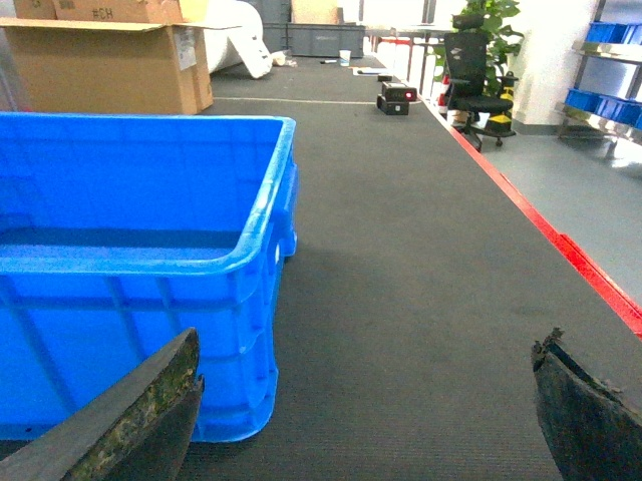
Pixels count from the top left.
Query: Can you tell if the point at [176, 411] is more than 5.8 centimetres away from the camera? Yes or no?
Result: yes
Query: Tell me which of the point at [216, 264] and the point at [70, 25] is more distant from the lens.
Result: the point at [70, 25]
Query: Is distance camera to the point at [37, 195] smaller than 110 centimetres? Yes or no?
Result: yes
